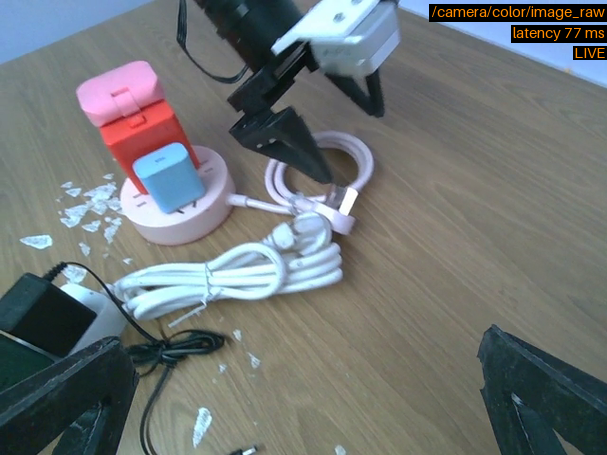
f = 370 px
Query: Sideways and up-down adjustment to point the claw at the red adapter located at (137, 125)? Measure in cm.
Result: left 13.4, then up 1.6
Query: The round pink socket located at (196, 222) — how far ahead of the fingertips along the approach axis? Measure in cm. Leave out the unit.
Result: 21.6
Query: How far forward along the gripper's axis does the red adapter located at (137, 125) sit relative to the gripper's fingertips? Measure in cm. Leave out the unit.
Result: 23.0
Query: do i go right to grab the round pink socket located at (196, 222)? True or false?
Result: False
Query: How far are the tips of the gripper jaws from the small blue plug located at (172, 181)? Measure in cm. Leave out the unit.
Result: 23.8
